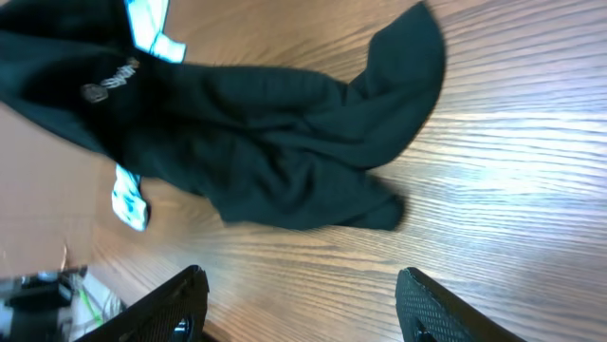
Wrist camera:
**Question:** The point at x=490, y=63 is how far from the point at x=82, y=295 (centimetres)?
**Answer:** roughly 399.1cm

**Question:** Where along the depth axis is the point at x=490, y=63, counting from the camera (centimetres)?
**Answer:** Its depth is about 30.2cm.

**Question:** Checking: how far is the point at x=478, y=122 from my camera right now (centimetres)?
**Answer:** Somewhere near 30.3cm.

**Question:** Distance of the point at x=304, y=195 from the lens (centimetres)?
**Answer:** 39.7cm or so.

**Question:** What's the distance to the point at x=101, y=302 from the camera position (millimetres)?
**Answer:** Estimated at 2834mm.

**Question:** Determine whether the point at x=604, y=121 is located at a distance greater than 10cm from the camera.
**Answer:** yes

